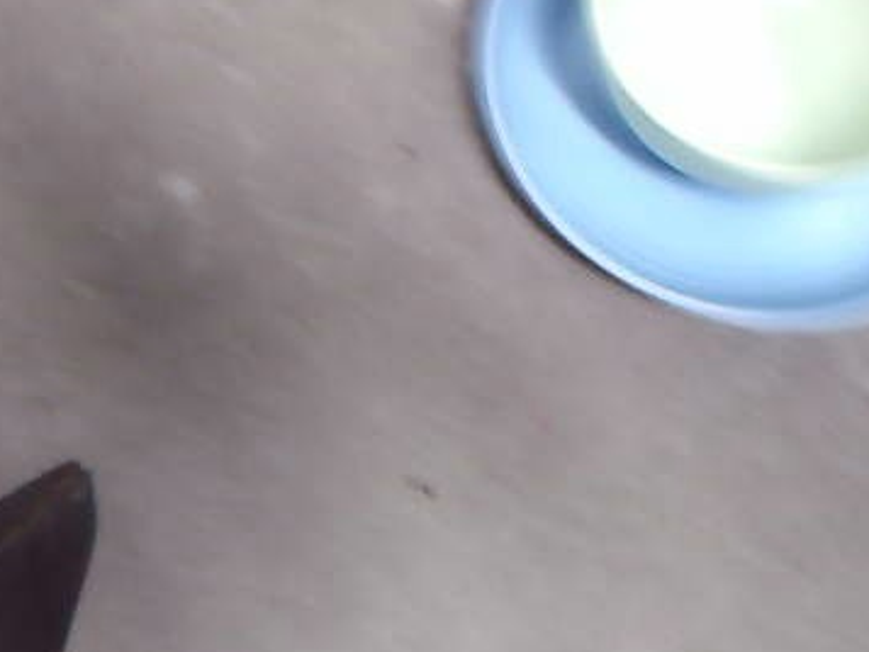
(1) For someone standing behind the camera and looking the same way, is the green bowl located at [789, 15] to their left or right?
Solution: Right
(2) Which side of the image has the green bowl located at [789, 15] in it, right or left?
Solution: Right
